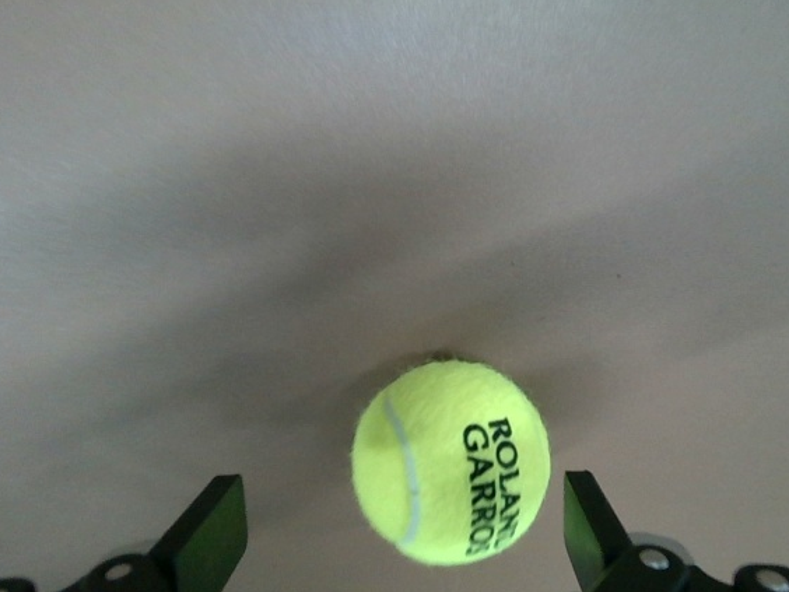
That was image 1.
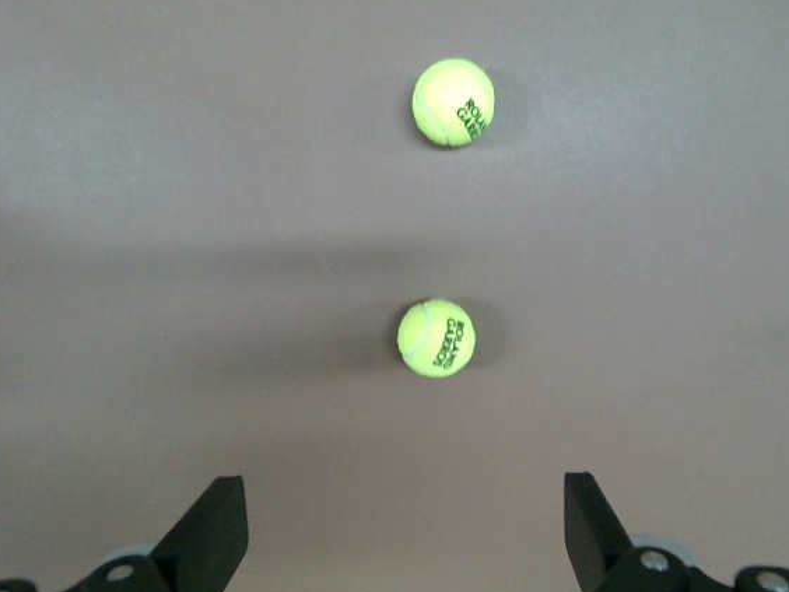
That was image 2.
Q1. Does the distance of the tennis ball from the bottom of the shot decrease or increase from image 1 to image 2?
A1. increase

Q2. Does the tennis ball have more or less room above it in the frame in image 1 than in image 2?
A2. more

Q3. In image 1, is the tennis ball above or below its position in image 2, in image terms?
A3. below

